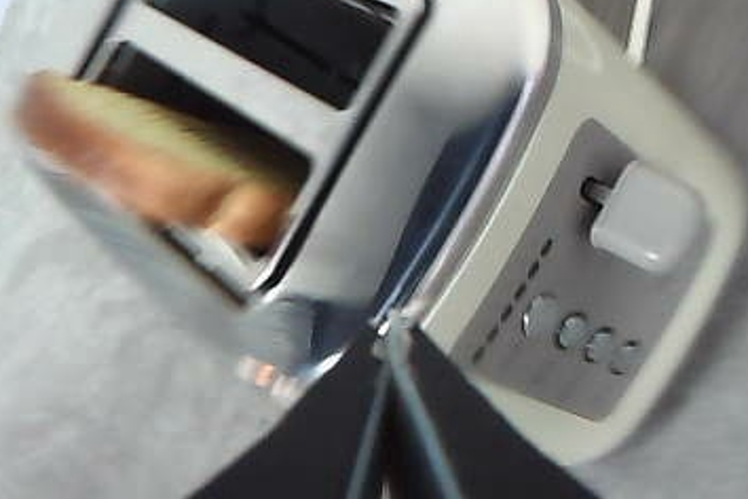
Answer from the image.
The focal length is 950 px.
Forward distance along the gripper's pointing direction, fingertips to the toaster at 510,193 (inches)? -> 4.9 inches more.
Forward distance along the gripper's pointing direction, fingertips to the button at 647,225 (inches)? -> 4.8 inches more.
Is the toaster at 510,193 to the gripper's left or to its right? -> The answer is right.
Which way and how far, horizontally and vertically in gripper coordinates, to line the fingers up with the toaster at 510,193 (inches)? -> You'd move 1.1 inches to the right and 1.2 inches down.
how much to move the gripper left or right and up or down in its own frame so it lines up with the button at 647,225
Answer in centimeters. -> Aligning the claw with the button at 647,225 in the tool frame takes 6.6 centimeters to the right and 4.0 centimeters down.
